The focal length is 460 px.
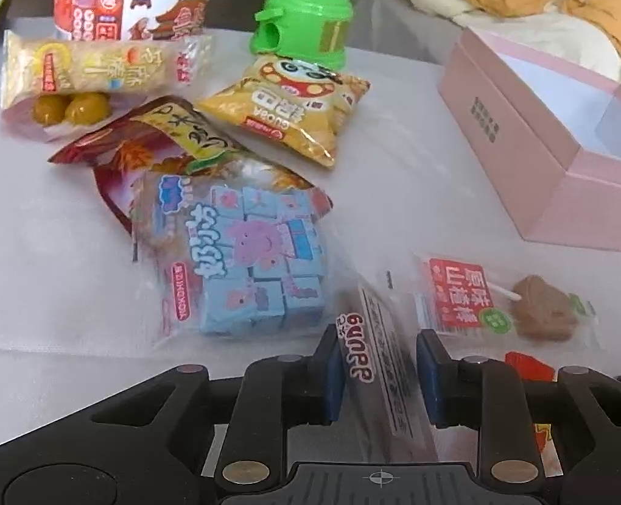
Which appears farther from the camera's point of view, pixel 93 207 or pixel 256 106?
pixel 256 106

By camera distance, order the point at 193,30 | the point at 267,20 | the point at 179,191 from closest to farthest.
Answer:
the point at 179,191
the point at 193,30
the point at 267,20

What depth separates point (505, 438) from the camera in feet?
0.210

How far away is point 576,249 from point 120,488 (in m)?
0.278

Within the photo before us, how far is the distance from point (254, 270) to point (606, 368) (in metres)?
0.174

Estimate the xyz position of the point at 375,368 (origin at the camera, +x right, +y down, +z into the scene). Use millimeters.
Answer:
(19, 35, 131)

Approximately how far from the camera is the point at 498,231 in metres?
0.248

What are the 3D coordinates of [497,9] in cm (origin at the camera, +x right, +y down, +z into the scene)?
(39.6, -53.6, 83.7)

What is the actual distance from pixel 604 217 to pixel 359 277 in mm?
164

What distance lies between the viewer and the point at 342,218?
229mm

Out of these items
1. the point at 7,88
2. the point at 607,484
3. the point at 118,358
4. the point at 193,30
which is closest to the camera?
the point at 607,484

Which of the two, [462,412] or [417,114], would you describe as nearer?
[462,412]

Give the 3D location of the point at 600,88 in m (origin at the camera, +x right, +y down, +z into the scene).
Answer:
(0.296, -0.170, 0.380)

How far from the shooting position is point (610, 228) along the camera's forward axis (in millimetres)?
244

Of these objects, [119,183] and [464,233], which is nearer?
[119,183]

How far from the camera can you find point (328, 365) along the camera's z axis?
4.12 inches

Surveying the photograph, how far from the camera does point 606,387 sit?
7.4 centimetres

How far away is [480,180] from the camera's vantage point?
0.939 ft

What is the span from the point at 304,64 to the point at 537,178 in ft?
0.562

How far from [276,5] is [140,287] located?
26.5 cm

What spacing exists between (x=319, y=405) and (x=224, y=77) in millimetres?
282

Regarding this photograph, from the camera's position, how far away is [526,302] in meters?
0.204

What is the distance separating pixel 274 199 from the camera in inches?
7.79
